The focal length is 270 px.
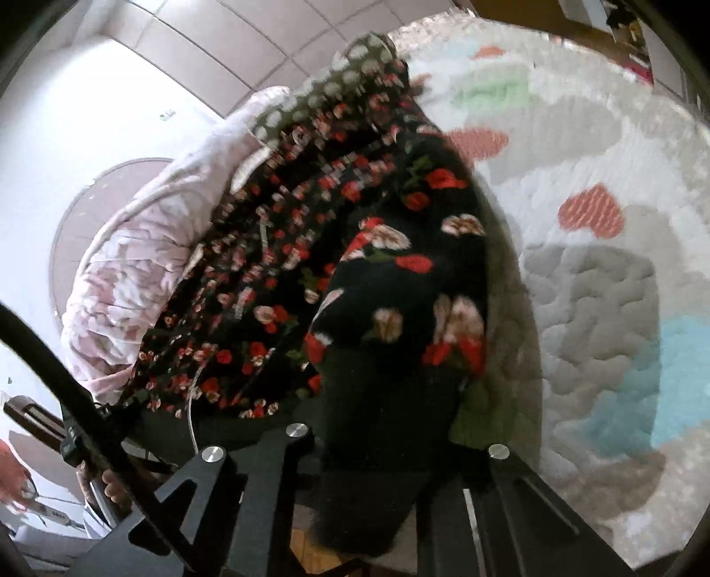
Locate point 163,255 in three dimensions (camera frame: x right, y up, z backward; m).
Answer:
(-0.514, 0.133, -0.609)

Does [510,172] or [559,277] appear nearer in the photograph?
[559,277]

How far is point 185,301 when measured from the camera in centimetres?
42.0

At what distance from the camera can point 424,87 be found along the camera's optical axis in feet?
0.974

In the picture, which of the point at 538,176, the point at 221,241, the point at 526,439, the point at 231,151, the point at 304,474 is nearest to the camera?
the point at 304,474

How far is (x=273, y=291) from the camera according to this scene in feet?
0.669

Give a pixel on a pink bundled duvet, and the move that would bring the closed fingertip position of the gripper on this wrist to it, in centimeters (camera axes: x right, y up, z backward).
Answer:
[146, 266], offset (-56.4, 14.0, -45.8)

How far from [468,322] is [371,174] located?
0.539ft

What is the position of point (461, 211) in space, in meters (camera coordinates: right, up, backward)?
(0.059, 0.050, -0.132)

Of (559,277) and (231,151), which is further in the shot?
(231,151)

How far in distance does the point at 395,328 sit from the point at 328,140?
0.271 metres

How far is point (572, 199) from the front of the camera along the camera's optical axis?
115mm

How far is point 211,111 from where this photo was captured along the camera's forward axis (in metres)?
1.793

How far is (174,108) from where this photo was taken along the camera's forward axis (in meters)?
1.462

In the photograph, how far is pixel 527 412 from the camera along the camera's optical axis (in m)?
0.096

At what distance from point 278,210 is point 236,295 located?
115 mm

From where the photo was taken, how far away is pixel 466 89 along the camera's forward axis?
0.747 feet

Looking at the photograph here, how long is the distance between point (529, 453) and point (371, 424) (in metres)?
0.075
